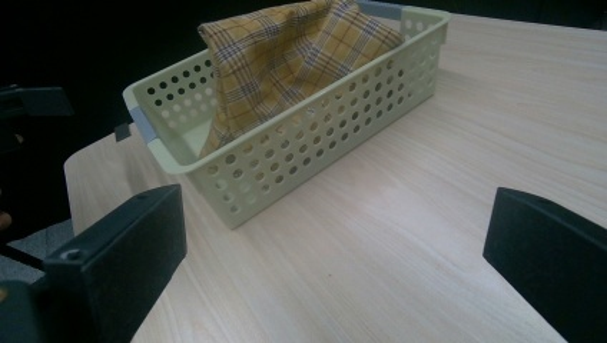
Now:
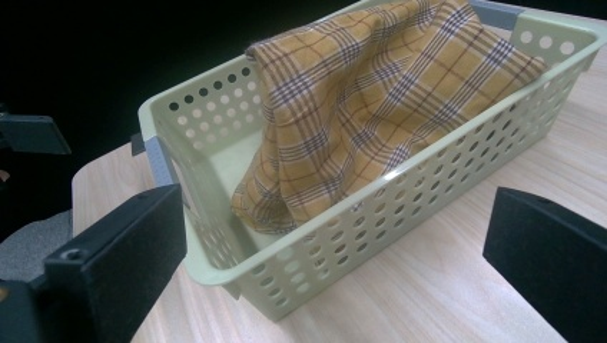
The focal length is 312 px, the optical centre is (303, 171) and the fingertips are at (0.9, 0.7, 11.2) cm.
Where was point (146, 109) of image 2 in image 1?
[129, 91]
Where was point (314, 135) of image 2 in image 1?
[247, 82]
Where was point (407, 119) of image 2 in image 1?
[319, 79]
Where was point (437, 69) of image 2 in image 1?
[333, 41]
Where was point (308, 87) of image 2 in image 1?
[240, 50]
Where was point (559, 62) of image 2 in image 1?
[416, 34]
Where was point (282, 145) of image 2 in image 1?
[226, 90]
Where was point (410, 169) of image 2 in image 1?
[312, 101]
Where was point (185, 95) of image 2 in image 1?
[160, 81]
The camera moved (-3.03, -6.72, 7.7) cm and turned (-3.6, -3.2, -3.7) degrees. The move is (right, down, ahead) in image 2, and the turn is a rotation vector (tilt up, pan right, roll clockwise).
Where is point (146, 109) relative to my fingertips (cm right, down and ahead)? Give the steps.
In image 1: (129, 91)
Lens distortion: small
Corrected for the turn = (129, 91) rotated by (3.6, 3.2, 3.7) degrees = (154, 62)
Shift in y = 62 - 109 = -47 px
Pixels from centre = 62 - 171 = -109 px
Depth = (focal length × move down - pixels from centre × move ahead) / shift = (312 × (-6.72) - (-109) × 7.7) / (-47) = (-2096.64 - (-839.3)) / (-47) = -1257.34 / (-47) = 26.8 cm
Right of the camera = (x - centre x) × depth / focal length = (146 - 303) × 26.8 / 312 = -13.5 cm
Down from the camera = (y - centre y) × depth / focal length = (109 - 171) × 26.8 / 312 = -5.3 cm
Offset = (right, down, depth) - fingertips = (-13.5, -5.3, 26.8) - (0.9, 0.7, 11.2) = (-14.4, -6.0, 15.6) cm
Between the fingers? no
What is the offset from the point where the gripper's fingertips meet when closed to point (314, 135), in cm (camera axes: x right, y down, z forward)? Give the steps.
In image 1: (247, 82)
Lens distortion: small
Corrected for the turn = (247, 82) rotated by (3.6, 3.2, 3.7) degrees = (270, 58)
Shift in y = 58 - 135 = -77 px
Pixels from centre = 58 - 171 = -113 px
Depth = (focal length × move down - pixels from centre × move ahead) / shift = (312 × (-6.72) - (-113) × 7.7) / (-77) = (-2096.64 - (-870.1)) / (-77) = -1226.54 / (-77) = 15.9 cm
Right of the camera = (x - centre x) × depth / focal length = (314 - 303) × 15.9 / 312 = 0.6 cm
Down from the camera = (y - centre y) × depth / focal length = (135 - 171) × 15.9 / 312 = -1.8 cm
Offset = (right, down, depth) - fingertips = (0.6, -1.8, 15.9) - (0.9, 0.7, 11.2) = (-0.3, -2.5, 4.7) cm
Between the fingers? no
